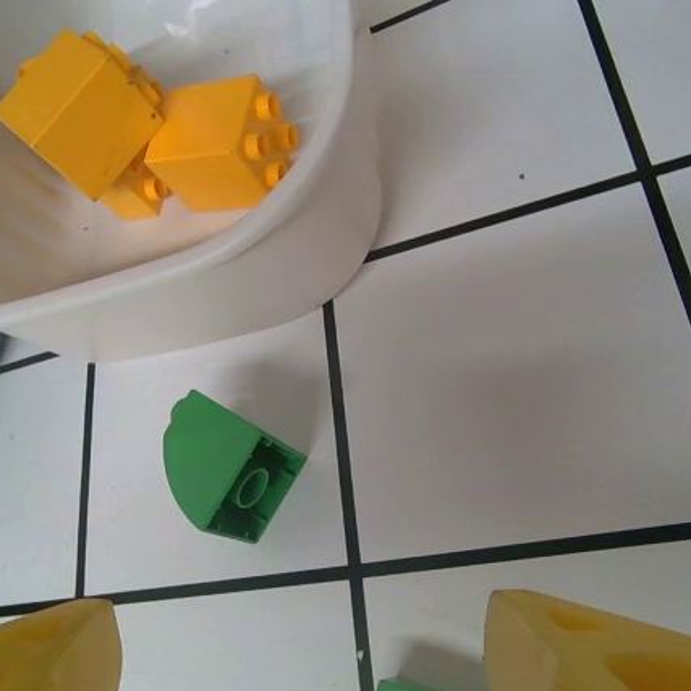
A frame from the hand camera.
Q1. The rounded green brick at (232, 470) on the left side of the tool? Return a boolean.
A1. true

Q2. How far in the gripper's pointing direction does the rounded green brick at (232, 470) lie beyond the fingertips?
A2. 0.077 m

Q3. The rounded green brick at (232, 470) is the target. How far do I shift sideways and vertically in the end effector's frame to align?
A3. 0.016 m left, 0.023 m down

